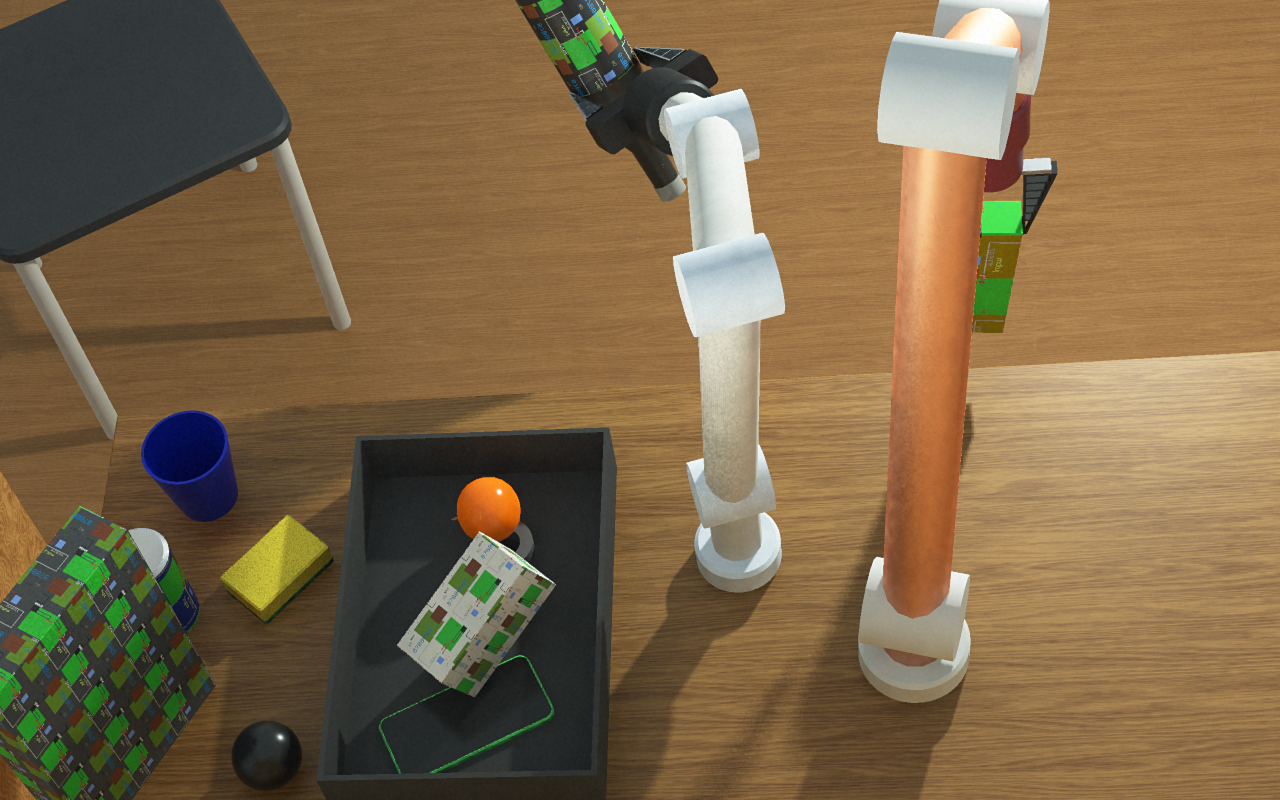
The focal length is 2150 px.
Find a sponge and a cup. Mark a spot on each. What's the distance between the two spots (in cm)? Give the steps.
Sponge: at (277, 569), depth ~ 216.9 cm
Cup: at (189, 459), depth ~ 225.6 cm
Gap in the image plane ~ 15.2 cm
Depth gap = 225.6 - 216.9 = 8.7 cm
Straight-line distance = sqrt(gap in the image plane**2 + depth gap**2) = sqrt(15.2**2 + 8.7**2) = 17.5 cm
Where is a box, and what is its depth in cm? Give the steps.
Pixel: (476, 615)
Edge pixels: (432, 675), (518, 556)
Span in pixels = sqrt((518 - 432)**2 + (675 - 556)**2) = 147 px
Actual span ~ 13.8 cm
Distance from the camera = focal length * actual span / span in pixels = 2150 * 13.8 / 147 = 201.8 cm
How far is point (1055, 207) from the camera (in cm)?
332.6
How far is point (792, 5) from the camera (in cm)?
362.2
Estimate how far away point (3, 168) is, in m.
2.957
